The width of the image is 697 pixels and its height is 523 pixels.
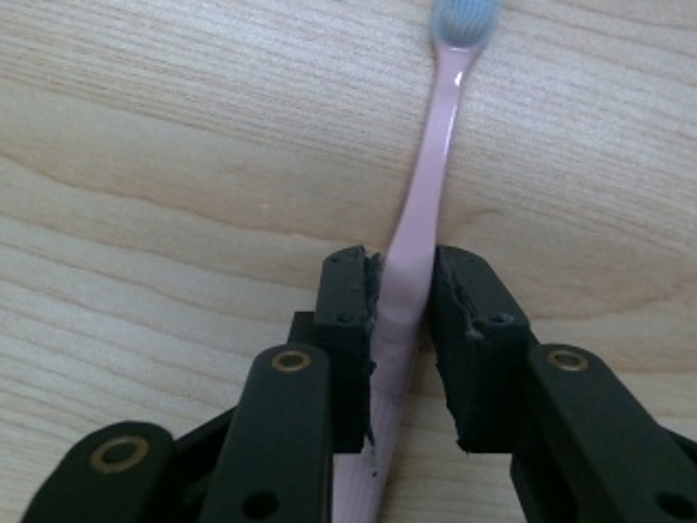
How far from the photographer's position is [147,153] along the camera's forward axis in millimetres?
108

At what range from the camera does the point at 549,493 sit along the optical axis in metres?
0.065

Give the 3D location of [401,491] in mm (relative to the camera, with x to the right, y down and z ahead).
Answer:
(13, 58, 118)

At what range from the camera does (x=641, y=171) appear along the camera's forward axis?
100 millimetres

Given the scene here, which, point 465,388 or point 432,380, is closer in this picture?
point 465,388

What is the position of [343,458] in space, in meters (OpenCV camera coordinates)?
(-0.001, 0.041, 0.097)

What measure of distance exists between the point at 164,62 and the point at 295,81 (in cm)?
2.9

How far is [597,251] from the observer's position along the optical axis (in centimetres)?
10.4

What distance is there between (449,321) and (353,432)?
0.024 m

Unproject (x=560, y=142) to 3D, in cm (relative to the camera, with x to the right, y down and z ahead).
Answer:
(4.6, -2.6, 10.1)

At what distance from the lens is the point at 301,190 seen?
10.7 cm

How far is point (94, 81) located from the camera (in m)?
0.106

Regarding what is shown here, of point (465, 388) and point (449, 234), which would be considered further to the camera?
point (449, 234)

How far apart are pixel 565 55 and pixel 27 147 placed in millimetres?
121

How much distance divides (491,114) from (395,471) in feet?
0.282

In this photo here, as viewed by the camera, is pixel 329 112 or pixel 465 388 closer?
pixel 465 388

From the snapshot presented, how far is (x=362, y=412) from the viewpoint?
0.244 feet

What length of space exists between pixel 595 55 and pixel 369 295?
0.071 m

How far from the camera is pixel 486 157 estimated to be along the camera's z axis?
10.2 cm

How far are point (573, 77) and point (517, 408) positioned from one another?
7.0 centimetres

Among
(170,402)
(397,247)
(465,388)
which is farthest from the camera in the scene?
(170,402)

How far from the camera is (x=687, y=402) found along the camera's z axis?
0.109m

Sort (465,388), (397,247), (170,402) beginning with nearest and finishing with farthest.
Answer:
(465,388), (397,247), (170,402)
